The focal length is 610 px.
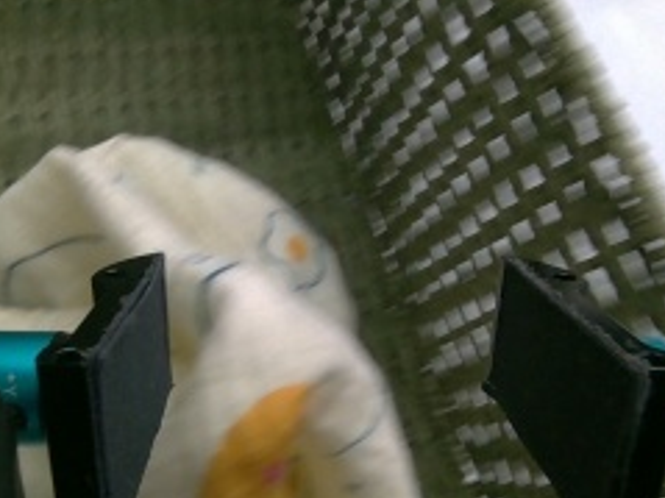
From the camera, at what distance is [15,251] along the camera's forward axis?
0.584ft

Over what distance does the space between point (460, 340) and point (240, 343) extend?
0.294 ft

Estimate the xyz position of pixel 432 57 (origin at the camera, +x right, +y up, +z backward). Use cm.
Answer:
(3.2, 6.2, -20.3)

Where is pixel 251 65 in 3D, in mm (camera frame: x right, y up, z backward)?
(-36, 80, -265)

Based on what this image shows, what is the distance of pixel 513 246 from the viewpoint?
182mm

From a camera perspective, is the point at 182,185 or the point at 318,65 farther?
the point at 318,65

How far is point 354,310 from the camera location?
23.3 cm

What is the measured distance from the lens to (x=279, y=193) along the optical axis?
0.801 feet

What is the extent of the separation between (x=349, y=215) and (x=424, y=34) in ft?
0.250

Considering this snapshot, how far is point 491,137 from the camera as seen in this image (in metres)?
0.184

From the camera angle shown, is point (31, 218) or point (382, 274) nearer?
point (31, 218)

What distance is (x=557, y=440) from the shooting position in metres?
0.086

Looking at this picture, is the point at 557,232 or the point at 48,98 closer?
the point at 557,232

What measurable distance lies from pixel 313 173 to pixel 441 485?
13.0 centimetres

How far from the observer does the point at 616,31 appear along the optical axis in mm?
378

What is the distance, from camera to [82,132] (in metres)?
0.223

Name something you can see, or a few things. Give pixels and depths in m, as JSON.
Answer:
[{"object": "cloth", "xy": [268, 396], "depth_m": 0.151}, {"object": "basket wall", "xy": [460, 173], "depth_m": 0.199}]

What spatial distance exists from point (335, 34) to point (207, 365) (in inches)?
6.40
